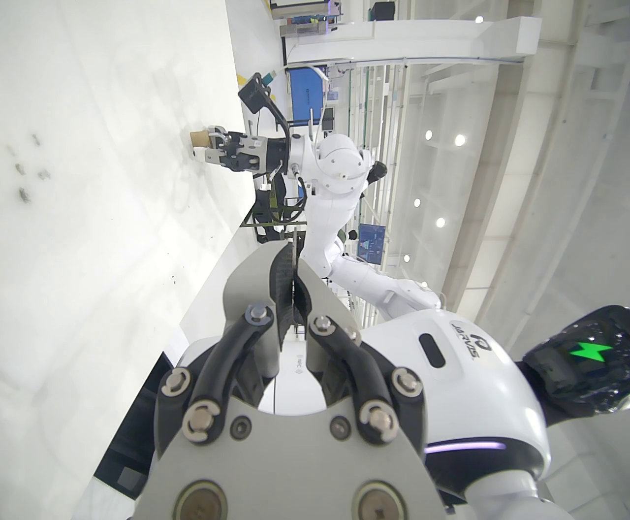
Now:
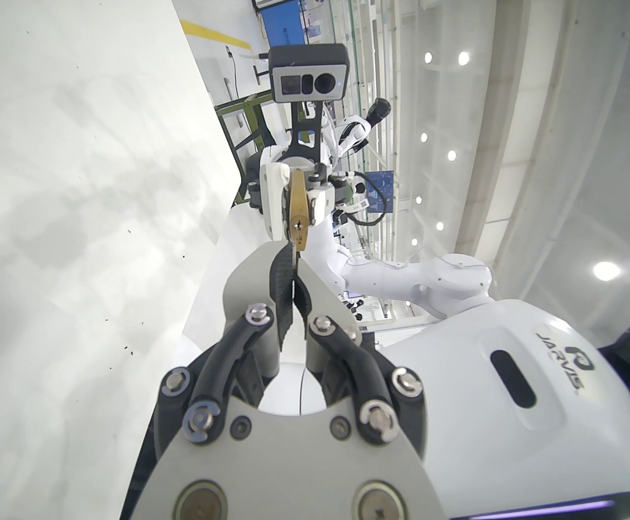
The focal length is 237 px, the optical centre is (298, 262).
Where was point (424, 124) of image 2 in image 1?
[418, 191]
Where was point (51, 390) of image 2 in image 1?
[129, 279]
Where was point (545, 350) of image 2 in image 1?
[458, 338]
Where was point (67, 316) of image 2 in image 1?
[147, 241]
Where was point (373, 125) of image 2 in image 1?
[370, 182]
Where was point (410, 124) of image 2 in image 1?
[406, 189]
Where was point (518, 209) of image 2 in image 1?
[496, 279]
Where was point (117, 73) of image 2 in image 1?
[198, 107]
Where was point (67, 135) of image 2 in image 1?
[169, 138]
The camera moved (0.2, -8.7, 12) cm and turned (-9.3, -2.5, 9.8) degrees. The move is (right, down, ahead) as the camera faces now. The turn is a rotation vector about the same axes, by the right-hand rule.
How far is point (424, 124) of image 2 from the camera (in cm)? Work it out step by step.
Same point in image 1: (418, 191)
Lens distortion: small
Corrected for the turn = (418, 191) rotated by (9.3, 2.5, -9.8) degrees = (422, 121)
Disparity in y = 121 − 124 = -3 px, too small to triangulate
Depth ≈ 464.6 cm
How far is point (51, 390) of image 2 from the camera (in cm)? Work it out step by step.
Same point in image 1: (129, 279)
Lens distortion: too large to triangulate
Depth ≈ 15.8 cm
